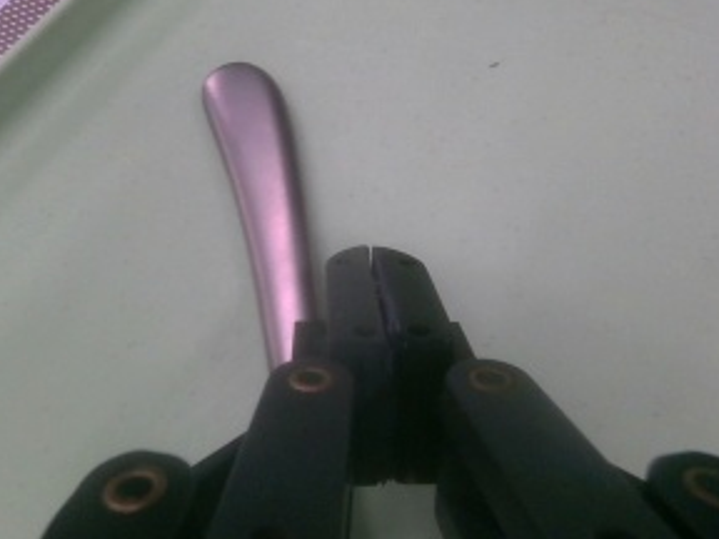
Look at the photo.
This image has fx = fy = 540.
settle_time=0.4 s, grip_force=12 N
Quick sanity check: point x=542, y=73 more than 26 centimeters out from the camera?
no
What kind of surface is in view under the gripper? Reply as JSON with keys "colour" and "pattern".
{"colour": "pale grey-white", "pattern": "plain"}
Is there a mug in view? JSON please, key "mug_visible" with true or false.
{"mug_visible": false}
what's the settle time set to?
0.4 s
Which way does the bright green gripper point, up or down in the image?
Up, but the gripper is black.
